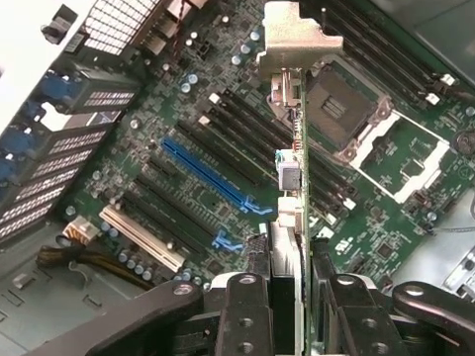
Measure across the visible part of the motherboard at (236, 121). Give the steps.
Physical size ≈ 30.3 cm
Endpoints: (142, 47), (408, 256)
Size in pixels = sqrt((408 - 142)^2 + (256 - 47)^2) = 338 px
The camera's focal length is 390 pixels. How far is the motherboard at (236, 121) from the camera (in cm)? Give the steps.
Distance from the camera = focal length * physical size / size in pixels = 390 * 30.3 / 338 = 35.0 cm
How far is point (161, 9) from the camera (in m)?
0.31
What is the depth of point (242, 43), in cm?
33.9
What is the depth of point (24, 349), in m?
0.23
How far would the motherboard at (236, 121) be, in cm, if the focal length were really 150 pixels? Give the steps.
Distance from the camera = focal length * physical size / size in pixels = 150 * 30.3 / 338 = 13.4 cm
